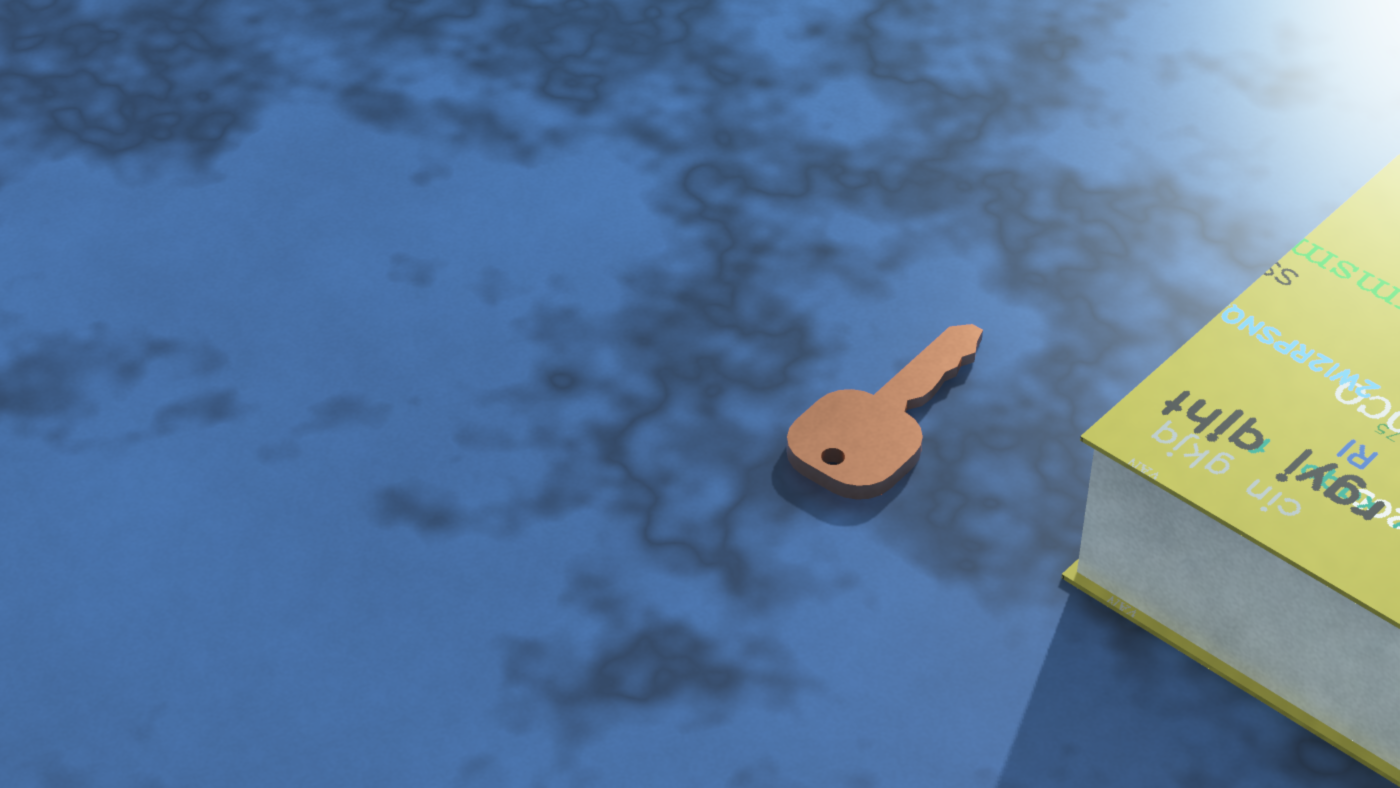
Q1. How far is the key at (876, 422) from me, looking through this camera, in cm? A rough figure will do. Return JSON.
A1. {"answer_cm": 53}

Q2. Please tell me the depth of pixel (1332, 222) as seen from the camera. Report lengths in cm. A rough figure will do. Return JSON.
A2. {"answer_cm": 52}

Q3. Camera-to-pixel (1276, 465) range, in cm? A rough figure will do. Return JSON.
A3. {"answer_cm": 48}

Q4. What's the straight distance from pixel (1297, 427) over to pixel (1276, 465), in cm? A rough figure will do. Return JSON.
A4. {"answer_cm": 1}

